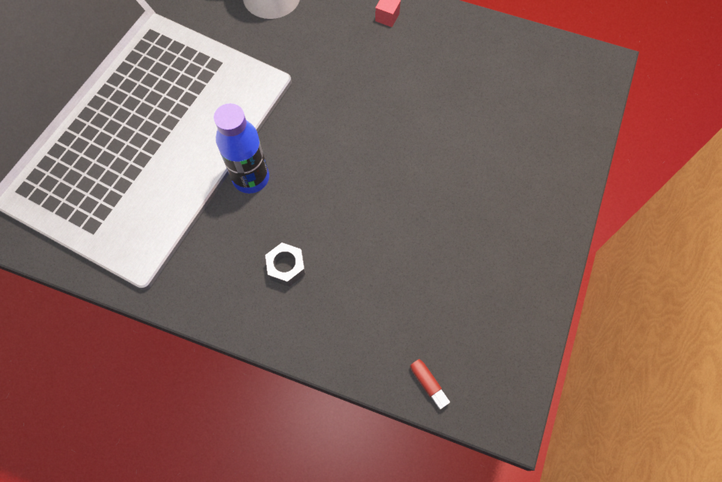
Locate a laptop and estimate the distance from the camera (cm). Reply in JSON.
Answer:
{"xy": [116, 126], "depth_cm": 72.8}

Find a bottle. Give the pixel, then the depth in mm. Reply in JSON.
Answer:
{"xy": [241, 149], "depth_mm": 623}

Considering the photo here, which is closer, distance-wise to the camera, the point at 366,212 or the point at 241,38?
the point at 366,212

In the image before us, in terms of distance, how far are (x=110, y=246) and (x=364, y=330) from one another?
0.294 meters

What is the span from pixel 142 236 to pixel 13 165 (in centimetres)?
17.7

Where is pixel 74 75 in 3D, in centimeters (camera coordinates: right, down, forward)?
(-34.4, -19.8, 73.1)

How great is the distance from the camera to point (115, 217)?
68.5cm

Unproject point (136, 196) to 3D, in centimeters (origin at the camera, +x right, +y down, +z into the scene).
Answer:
(-25.6, -5.1, 69.5)

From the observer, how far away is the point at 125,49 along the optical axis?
77.1 centimetres

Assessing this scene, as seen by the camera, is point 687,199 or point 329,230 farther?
point 687,199

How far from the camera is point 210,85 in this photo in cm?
75.1

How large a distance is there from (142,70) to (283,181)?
0.765 ft

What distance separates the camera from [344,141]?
0.735 m

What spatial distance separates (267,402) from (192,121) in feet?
2.195

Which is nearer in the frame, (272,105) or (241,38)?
(272,105)

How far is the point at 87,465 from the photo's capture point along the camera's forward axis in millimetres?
1170

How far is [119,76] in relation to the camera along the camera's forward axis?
75.4cm

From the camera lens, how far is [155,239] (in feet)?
2.217

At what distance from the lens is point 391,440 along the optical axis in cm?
118.7
